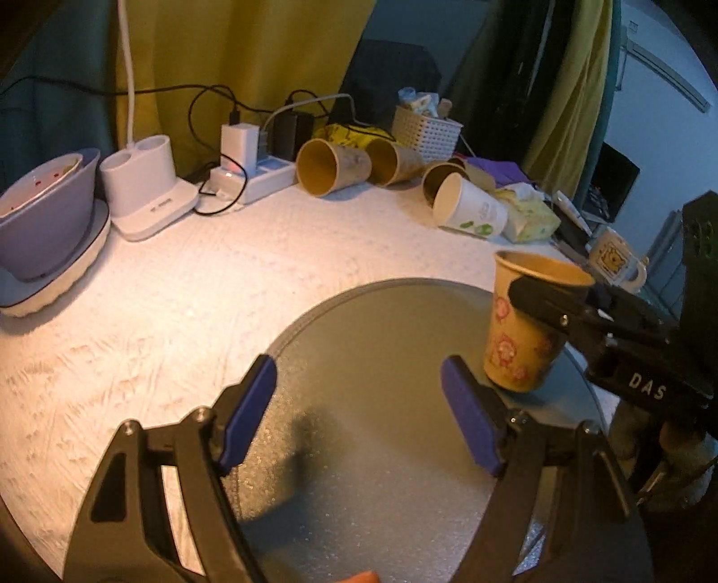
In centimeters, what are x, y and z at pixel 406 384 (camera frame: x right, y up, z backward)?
(3.2, -6.2, -17.1)

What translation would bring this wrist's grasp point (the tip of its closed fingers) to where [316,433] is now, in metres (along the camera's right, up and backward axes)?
(-0.023, -0.045, -0.005)

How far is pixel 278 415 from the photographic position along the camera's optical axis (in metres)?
0.139

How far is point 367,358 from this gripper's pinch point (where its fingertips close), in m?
0.051

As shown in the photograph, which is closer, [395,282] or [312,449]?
[312,449]

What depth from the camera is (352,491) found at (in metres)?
0.116

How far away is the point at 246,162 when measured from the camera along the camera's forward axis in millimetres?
275

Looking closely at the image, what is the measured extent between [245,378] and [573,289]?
0.167 m

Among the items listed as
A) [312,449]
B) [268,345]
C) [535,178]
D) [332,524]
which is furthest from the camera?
[535,178]

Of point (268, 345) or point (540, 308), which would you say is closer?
point (540, 308)

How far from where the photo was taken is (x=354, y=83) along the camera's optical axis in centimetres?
43.4

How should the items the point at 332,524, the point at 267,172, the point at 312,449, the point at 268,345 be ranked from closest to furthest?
the point at 332,524, the point at 312,449, the point at 268,345, the point at 267,172

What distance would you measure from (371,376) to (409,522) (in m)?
0.096

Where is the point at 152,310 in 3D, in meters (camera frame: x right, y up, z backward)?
(-0.153, -0.015, -0.162)

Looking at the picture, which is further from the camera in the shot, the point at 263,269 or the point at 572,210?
the point at 572,210

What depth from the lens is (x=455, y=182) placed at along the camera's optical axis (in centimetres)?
30.3

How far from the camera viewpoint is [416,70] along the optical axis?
1.828 ft

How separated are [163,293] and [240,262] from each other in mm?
73

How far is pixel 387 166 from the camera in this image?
370 millimetres

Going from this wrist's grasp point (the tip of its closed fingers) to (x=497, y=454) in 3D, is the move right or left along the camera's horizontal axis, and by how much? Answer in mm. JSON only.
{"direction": "right", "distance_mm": 40}

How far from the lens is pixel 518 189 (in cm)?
34.5

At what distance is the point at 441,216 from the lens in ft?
1.062

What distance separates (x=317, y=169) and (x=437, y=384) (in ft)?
0.957

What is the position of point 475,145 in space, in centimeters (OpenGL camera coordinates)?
(49.0, 60.2, -95.0)

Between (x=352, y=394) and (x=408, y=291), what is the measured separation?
109 mm

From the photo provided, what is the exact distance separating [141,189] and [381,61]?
1.760 ft

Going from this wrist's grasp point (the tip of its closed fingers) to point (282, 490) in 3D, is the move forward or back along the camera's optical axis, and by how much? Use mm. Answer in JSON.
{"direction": "back", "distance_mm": 22}
